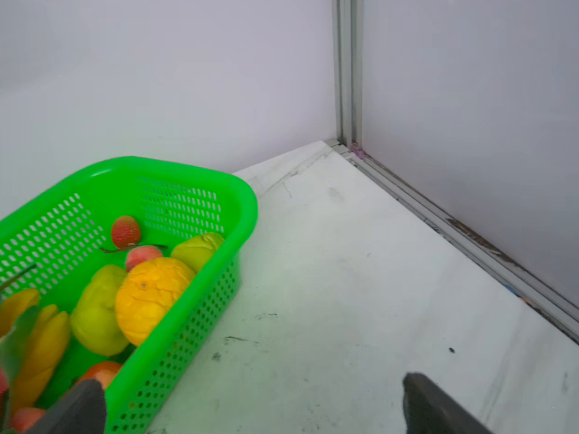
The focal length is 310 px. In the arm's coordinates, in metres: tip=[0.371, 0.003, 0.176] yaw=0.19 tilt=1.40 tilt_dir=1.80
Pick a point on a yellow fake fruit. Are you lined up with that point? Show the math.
Yellow fake fruit: at (157, 282)
Where the gripper would land if lowered straight down: below the picture
Gap right in the picture: about -0.084 m
Gap up in the picture: about 0.114 m
Picture right, in the arm's axes = (cos(yaw), sin(yaw)) = (cos(0.19), sin(0.19)) = (0.982, 0.189)
Picture up, in the arm's axes = (-sin(yaw), cos(yaw)) = (-0.189, 0.982)
Move = gap right * picture right + gap up * picture up = -0.084 * (0.982, 0.189) + 0.114 * (-0.189, 0.982) = (-0.104, 0.096) m
Target = tip + move = (0.371, 0.003) + (-0.104, 0.096) = (0.267, 0.099) m
Distance to move = sqrt((-0.104)^2 + 0.096^2) = 0.142 m
Lined up (within 0.02 m)? 0.142 >= 0.02, so no
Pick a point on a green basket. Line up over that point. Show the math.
Green basket: at (185, 201)
Where the gripper would land if lowered straight down: below the picture
Gap right in the picture: about -0.091 m
Gap up in the picture: about 0.247 m
Picture right, in the arm's axes = (cos(yaw), sin(yaw)) = (cos(0.19), sin(0.19)) = (0.982, 0.189)
Picture up, in the arm's axes = (-sin(yaw), cos(yaw)) = (-0.189, 0.982)
Move = gap right * picture right + gap up * picture up = -0.091 * (0.982, 0.189) + 0.247 * (-0.189, 0.982) = (-0.136, 0.225) m
Target = tip + move = (0.371, 0.003) + (-0.136, 0.225) = (0.235, 0.228) m
Distance to move = sqrt((-0.136)^2 + 0.225^2) = 0.263 m
Lined up to begin with (within 0.02 m)? 0.263 >= 0.02, so no
